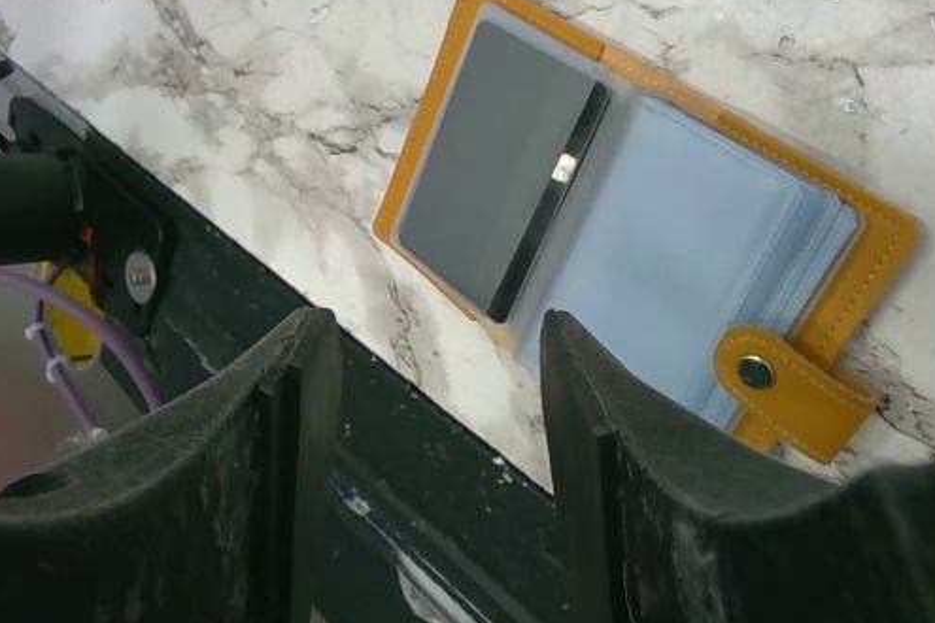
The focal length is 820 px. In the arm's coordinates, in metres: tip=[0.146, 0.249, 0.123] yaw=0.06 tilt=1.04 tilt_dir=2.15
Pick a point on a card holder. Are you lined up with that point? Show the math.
Card holder: at (803, 252)
Where the gripper would land, going straight down: (681, 283)
Offset right in the picture: about 0.032 m
Offset up in the picture: about 0.009 m
Picture right, in the arm's axes = (cos(yaw), sin(yaw)) = (cos(0.06), sin(0.06)) = (0.998, 0.060)
Picture up, in the arm's axes = (-sin(yaw), cos(yaw)) = (-0.060, 0.998)
Move = offset right * picture right + offset up * picture up = 0.032 * (0.998, 0.060) + 0.009 * (-0.060, 0.998) = (0.031, 0.011) m
Target = tip + move = (0.146, 0.249) + (0.031, 0.011) = (0.177, 0.260) m
Length of the move = sqrt(0.031^2 + 0.011^2) = 0.033 m
Lined up (within 0.02 m)? 0.033 >= 0.02, so no
